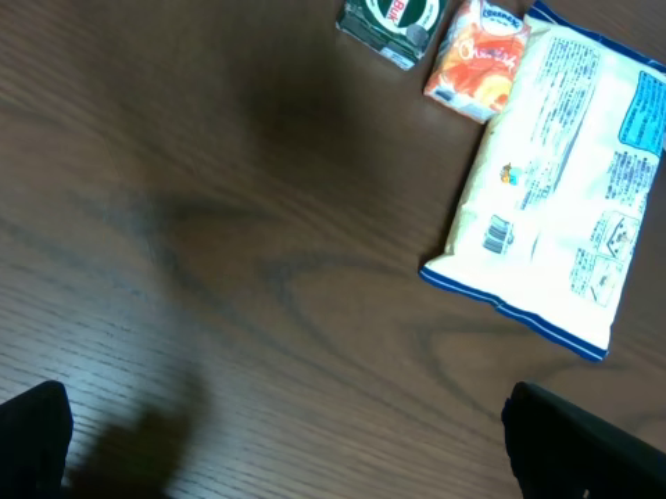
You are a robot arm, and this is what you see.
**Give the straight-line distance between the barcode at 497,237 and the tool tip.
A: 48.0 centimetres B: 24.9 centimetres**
B

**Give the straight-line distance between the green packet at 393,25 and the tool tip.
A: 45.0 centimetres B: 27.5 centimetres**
B

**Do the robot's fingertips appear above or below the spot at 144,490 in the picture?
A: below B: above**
B

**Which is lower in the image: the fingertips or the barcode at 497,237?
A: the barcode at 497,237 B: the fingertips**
B

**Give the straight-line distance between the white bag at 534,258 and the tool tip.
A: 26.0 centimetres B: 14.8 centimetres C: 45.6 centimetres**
A

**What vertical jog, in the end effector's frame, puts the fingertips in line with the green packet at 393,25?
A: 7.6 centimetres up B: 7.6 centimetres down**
A

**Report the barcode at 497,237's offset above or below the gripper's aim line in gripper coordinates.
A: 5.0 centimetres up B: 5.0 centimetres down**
B

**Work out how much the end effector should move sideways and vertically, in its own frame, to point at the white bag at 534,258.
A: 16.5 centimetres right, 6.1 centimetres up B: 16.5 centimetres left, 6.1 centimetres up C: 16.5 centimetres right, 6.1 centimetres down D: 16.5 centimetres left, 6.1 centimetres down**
C

